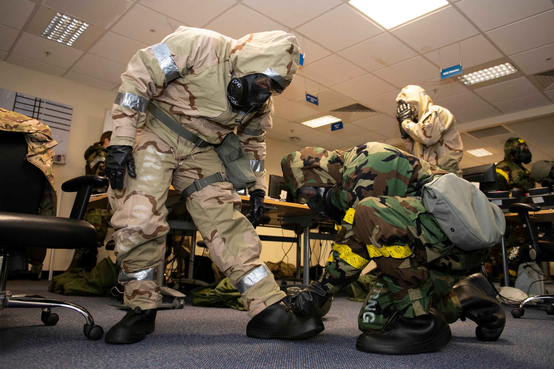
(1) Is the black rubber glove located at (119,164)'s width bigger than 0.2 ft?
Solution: yep
